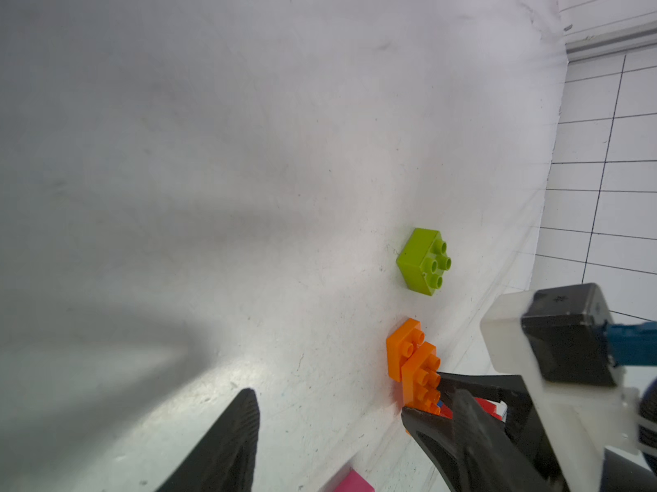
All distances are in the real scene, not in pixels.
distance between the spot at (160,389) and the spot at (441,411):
201 mm
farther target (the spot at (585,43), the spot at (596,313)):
the spot at (585,43)
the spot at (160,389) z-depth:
99 mm
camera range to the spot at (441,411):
212 mm
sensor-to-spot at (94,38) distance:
76 mm
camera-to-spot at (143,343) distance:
93 mm
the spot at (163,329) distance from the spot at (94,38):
77 mm
